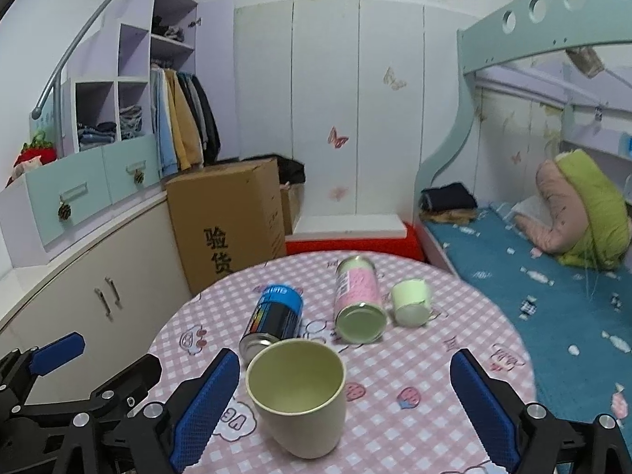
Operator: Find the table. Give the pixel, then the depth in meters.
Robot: (391, 443), 0.25 metres
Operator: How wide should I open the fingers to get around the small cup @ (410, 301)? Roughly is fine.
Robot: around 0.05 metres
